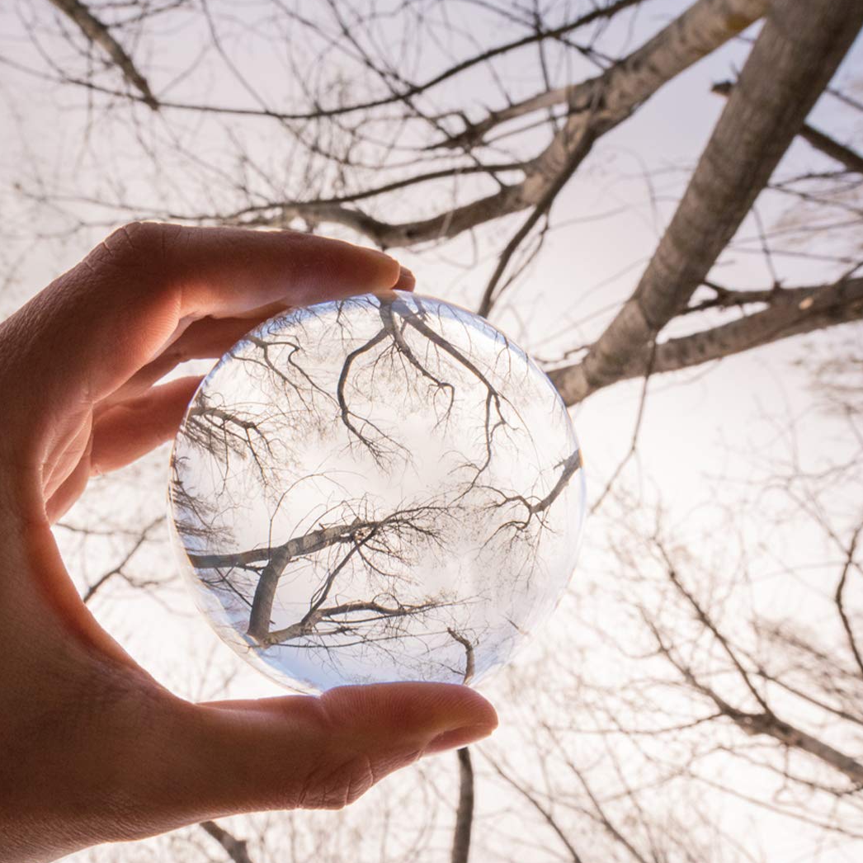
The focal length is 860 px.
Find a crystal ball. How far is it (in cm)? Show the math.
Pixel: (374, 495)
Opposite edges: (170, 502), (582, 484)
Span in the image = sqrt((582 - 170)**2 + (502 - 484)**2) = 412 px
True span ~ 8.0 cm
Depth = focal length * true span / span in the image = 860 * 8.0 / 412 = 16.7 cm
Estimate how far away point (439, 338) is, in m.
0.18
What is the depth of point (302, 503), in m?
0.16
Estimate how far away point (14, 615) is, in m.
0.15
